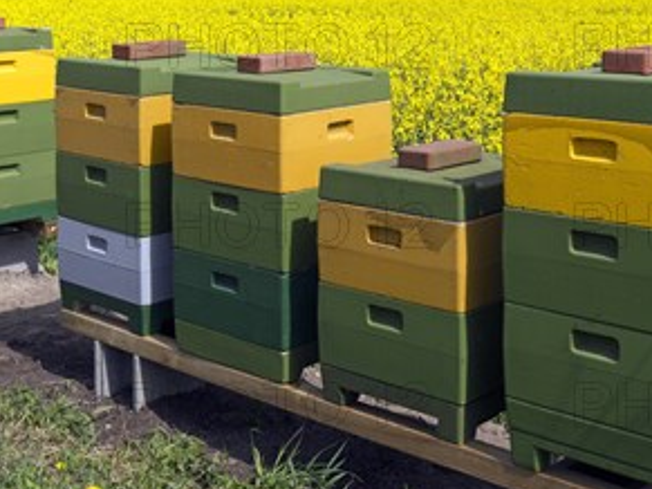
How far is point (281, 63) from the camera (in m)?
5.256
